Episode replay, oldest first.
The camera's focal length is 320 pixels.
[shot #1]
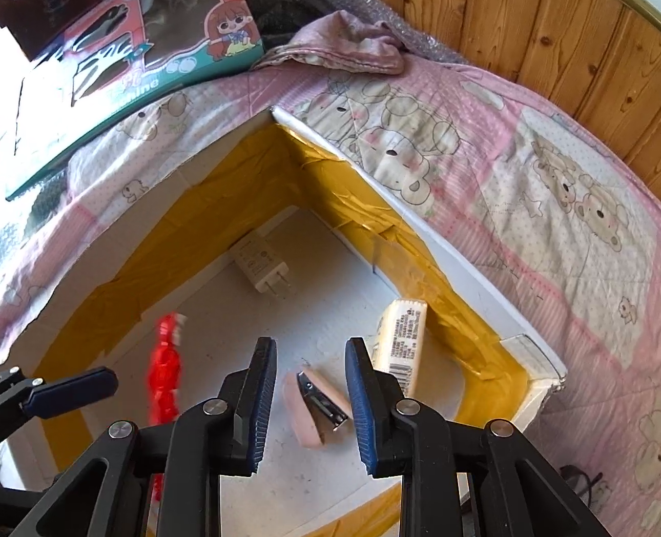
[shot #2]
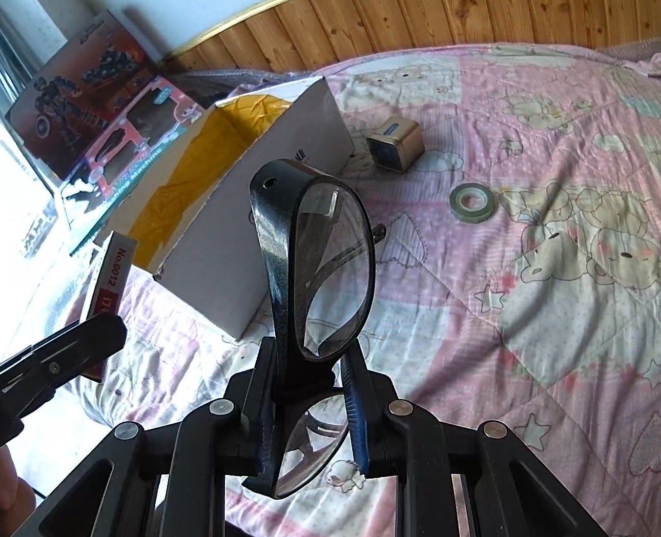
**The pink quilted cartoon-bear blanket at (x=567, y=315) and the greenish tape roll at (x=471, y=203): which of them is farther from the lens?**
greenish tape roll

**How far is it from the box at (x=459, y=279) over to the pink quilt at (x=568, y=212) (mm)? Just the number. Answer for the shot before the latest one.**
239

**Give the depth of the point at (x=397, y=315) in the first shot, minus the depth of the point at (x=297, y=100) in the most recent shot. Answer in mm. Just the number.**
-117

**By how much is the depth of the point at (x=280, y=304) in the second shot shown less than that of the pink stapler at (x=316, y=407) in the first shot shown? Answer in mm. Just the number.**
119

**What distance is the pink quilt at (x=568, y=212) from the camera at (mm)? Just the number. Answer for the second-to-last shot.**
266

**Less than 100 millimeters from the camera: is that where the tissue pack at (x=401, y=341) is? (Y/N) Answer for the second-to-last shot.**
N.

